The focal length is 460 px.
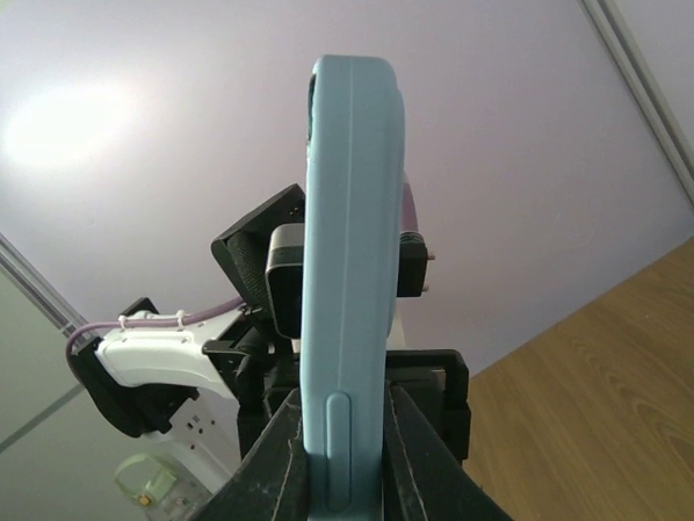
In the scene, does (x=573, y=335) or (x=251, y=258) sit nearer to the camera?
(x=251, y=258)

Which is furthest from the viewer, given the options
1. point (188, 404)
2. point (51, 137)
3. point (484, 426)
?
point (51, 137)

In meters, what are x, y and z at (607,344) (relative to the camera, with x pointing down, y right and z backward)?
(0.121, 0.376, -0.652)

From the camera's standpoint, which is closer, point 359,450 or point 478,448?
point 359,450

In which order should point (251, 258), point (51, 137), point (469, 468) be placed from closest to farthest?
point (251, 258) < point (469, 468) < point (51, 137)

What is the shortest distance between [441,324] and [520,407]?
207 millimetres

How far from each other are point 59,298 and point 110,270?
0.362ft

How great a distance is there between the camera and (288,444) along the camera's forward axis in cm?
6.9

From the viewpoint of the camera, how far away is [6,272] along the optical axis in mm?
776

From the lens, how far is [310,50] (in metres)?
0.697

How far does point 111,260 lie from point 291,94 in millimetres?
426

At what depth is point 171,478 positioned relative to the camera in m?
0.879

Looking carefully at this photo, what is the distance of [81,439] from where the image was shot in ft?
3.131

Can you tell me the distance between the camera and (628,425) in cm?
52.9

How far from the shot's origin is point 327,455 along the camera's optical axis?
0.224 ft

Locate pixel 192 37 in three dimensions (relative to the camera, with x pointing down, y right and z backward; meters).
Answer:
(-0.344, -0.239, -0.692)

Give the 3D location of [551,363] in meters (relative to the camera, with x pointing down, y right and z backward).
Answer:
(0.158, 0.314, -0.695)

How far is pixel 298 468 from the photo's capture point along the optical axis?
2.51 inches

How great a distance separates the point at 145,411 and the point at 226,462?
11.6 cm

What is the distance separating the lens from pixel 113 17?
685 mm

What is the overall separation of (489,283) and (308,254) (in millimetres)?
780

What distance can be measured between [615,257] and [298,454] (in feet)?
2.831

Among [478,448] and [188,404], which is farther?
[478,448]
